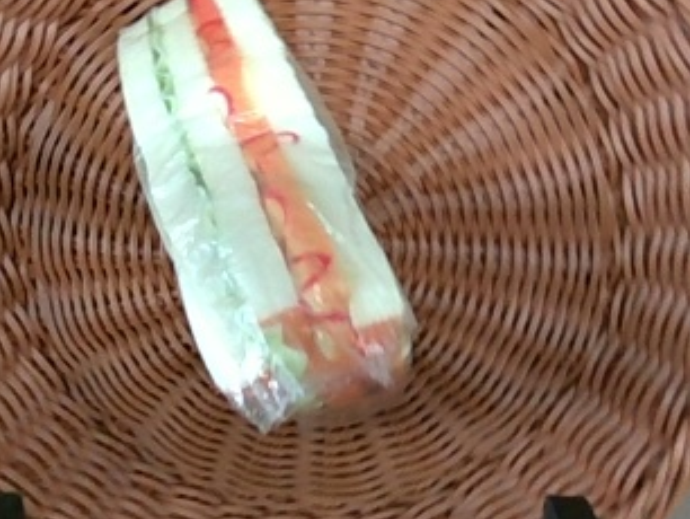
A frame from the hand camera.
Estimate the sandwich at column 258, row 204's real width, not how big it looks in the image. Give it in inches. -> 2.1 in
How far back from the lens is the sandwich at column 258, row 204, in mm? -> 218 mm
